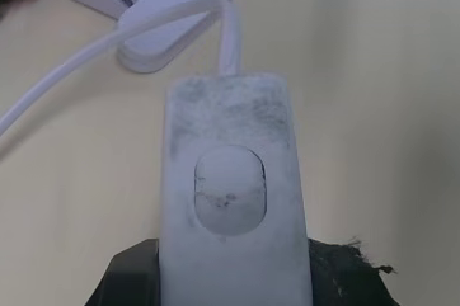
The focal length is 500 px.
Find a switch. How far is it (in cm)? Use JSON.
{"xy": [233, 226], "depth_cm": 8.0}
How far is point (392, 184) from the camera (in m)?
0.192
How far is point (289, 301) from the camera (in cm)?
7.6
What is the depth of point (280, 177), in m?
0.084
